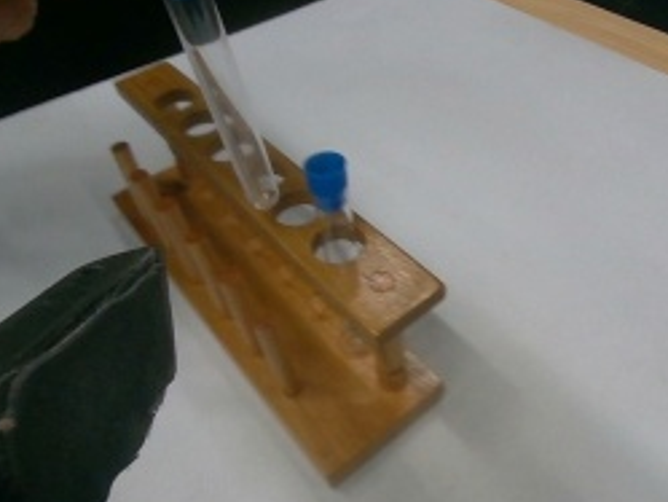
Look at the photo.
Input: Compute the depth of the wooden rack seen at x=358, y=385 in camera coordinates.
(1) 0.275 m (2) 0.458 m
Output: (1) 0.275 m
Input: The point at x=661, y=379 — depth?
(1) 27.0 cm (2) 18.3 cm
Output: (1) 27.0 cm
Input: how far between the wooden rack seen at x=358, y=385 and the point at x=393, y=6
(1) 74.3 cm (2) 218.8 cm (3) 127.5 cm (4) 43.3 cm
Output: (4) 43.3 cm
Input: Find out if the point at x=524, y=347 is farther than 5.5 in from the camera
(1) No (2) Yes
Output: (2) Yes
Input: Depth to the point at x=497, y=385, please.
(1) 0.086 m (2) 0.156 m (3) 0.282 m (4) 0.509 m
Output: (3) 0.282 m
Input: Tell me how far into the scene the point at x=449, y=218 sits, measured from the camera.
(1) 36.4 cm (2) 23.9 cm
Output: (1) 36.4 cm
